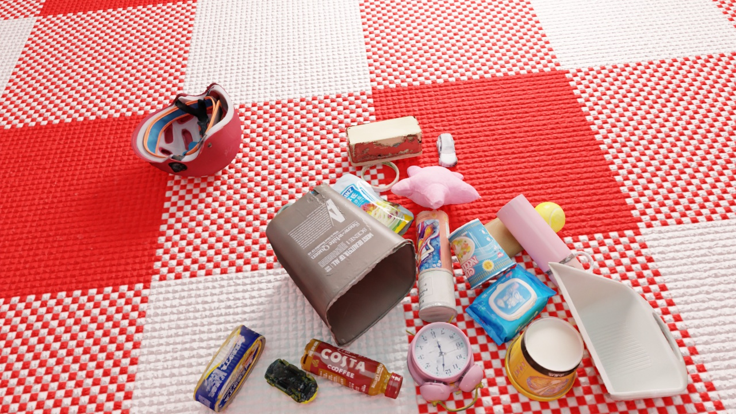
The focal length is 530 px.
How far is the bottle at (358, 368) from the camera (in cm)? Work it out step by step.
Edges: (303, 352), (400, 388)
Real size across the view ≈ 17.8 cm
Apparent size = √((400 - 303)² + (388 - 352)²) = 103 px
Depth = focal length × real size / apparent size = 530 × 17.8 / 103 = 91.6 cm
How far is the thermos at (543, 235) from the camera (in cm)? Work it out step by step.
Edges: (518, 195), (582, 269)
Real size across the view ≈ 18.8 cm
Apparent size = √((582 - 518)² + (269 - 195)²) = 98 px
Depth = focal length × real size / apparent size = 530 × 18.8 / 98 = 101.7 cm
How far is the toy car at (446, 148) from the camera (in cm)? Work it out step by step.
Edges: (444, 133), (449, 167)
Real size across the view ≈ 7.9 cm
Apparent size = √((449 - 444)² + (167 - 133)²) = 34 px
Depth = focal length × real size / apparent size = 530 × 7.9 / 34 = 123.1 cm
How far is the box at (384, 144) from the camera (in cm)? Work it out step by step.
Edges: (347, 146), (421, 133)
Real size across the view ≈ 17.3 cm
Apparent size = √((421 - 347)² + (146 - 133)²) = 75 px
Depth = focal length × real size / apparent size = 530 × 17.3 / 75 = 122.3 cm
